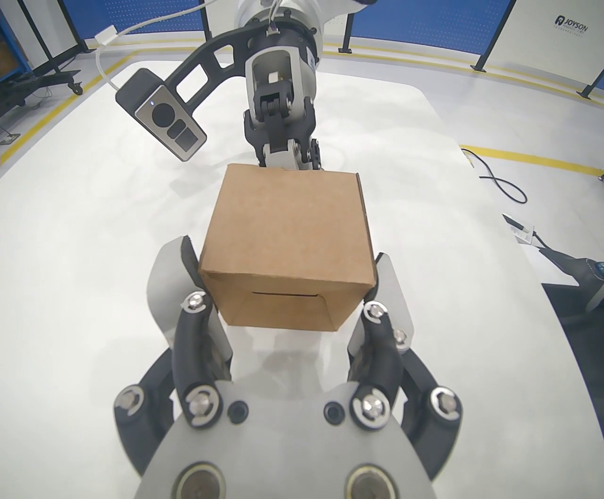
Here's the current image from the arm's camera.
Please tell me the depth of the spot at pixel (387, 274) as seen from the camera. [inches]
4.2 in

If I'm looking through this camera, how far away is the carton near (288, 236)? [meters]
0.108 m

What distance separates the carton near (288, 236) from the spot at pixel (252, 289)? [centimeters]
3.1 cm

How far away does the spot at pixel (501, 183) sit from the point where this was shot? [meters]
1.219 m

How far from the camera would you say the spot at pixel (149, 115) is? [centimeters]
16.0 cm

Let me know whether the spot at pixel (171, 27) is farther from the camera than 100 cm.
yep

